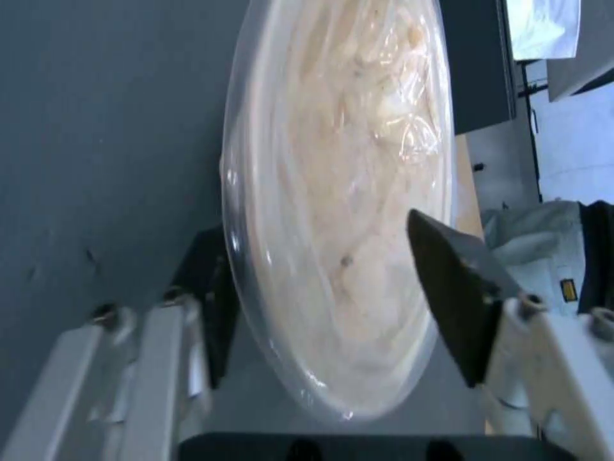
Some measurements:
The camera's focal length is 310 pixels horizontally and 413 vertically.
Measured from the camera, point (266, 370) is 6.2 inches away.
